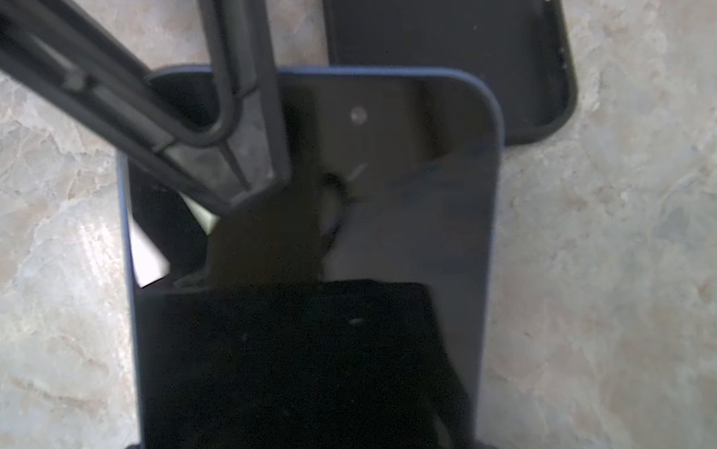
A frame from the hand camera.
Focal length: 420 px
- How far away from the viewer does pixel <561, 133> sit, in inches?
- Roughly 5.7 in.
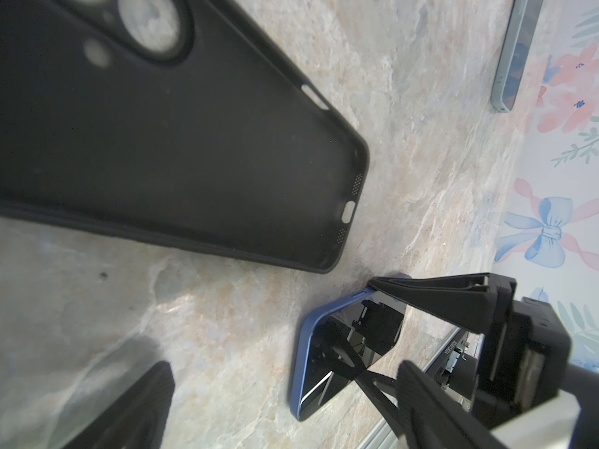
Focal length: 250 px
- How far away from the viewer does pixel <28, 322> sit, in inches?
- Roughly 2.6 in.
